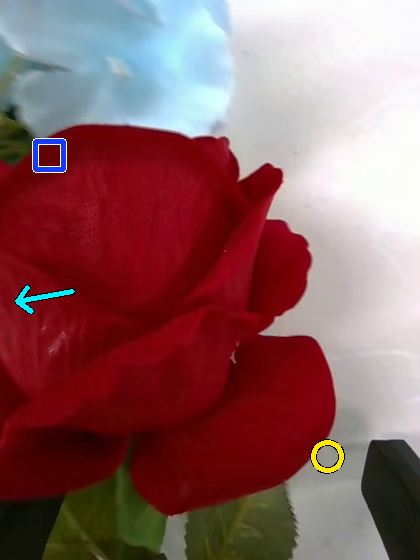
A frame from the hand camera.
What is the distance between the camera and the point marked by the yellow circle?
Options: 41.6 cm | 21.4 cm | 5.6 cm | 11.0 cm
11.0 cm
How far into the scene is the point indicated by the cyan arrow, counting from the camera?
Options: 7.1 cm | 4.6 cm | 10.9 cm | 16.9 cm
7.1 cm
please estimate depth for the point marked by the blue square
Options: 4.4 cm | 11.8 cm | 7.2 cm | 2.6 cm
7.2 cm
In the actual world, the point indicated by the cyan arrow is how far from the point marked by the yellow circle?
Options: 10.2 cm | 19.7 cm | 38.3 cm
10.2 cm
